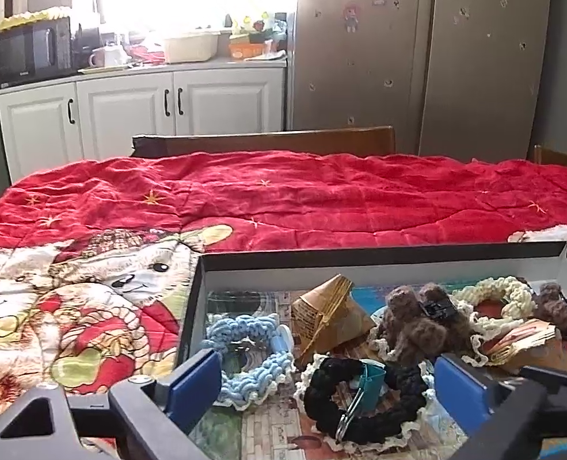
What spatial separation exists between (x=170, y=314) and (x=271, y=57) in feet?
5.237

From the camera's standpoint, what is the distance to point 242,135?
2.495 ft

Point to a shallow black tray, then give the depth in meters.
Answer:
(383, 253), 0.315 meters

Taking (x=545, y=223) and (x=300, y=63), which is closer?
(x=545, y=223)

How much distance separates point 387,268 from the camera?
31.7cm

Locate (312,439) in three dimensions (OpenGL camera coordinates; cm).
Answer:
(1.3, -10.8, -20.4)

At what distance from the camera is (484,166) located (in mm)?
597

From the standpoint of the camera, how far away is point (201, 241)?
0.403 metres

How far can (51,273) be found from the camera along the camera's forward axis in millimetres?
348

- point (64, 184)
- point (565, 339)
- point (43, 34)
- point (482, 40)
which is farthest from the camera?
point (43, 34)

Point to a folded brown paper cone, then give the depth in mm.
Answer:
[328, 317], 241 mm

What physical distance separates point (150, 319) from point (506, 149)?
1.502 metres

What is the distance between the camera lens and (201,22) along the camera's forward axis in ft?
6.073

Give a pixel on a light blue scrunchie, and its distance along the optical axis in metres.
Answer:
(251, 365), 0.240 metres

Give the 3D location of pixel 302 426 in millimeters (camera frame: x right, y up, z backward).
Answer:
(8, -104, -211)

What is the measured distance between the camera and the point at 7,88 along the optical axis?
1597 mm

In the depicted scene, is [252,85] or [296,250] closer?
[296,250]

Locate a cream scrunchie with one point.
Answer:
[495, 296]

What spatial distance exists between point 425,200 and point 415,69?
101.3 centimetres

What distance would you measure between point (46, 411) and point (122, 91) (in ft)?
5.903

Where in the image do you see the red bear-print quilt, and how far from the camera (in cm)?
(278, 199), 47.4 cm

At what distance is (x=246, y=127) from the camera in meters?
1.736

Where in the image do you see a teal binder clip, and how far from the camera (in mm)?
[372,384], 206 mm
